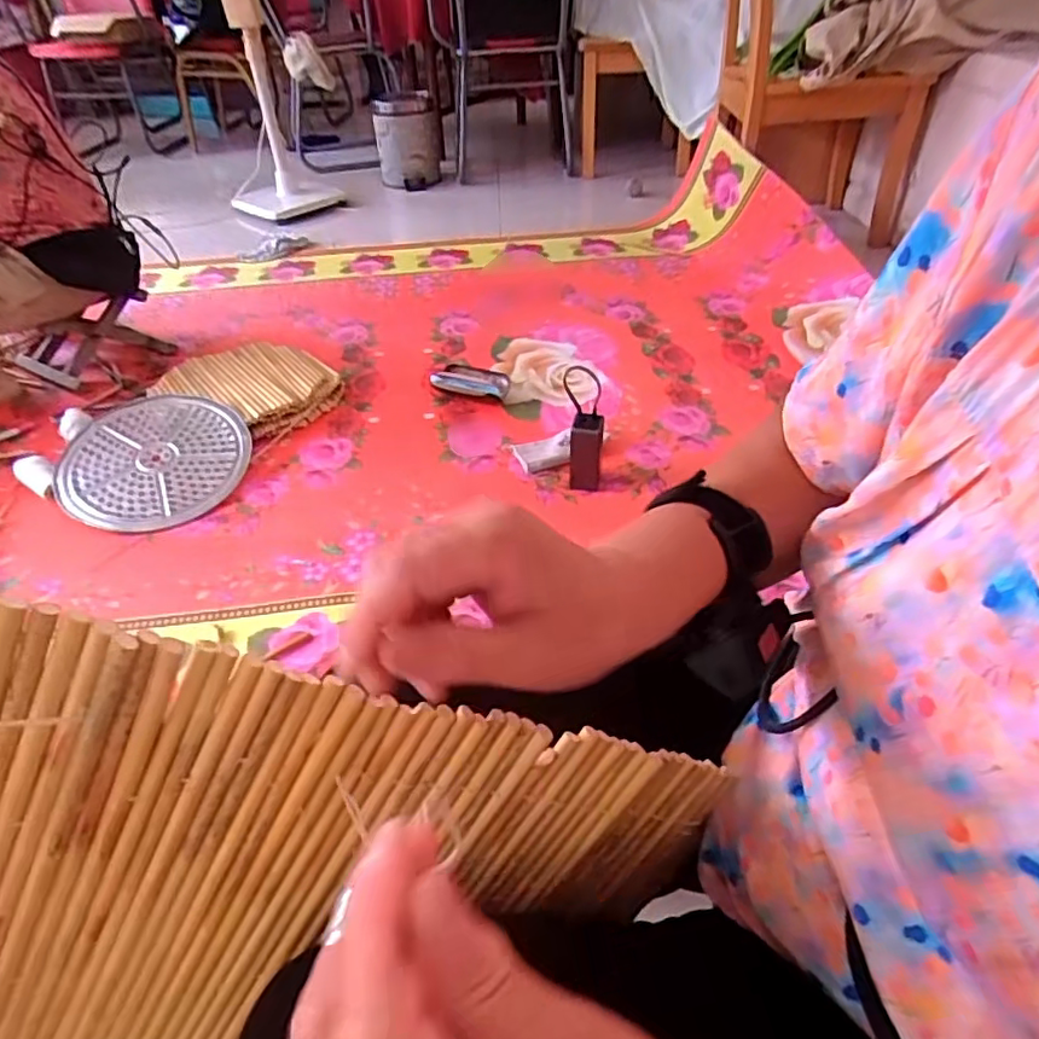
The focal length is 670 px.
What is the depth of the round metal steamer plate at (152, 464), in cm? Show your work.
Endpoints: (57, 464), (249, 464)
Real size ≈ 35.2 cm
Apparent size = 249 - 57 = 192 px
Depth = focal length * real size / apparent size = 670 * 35.2 / 192 = 122.8 cm
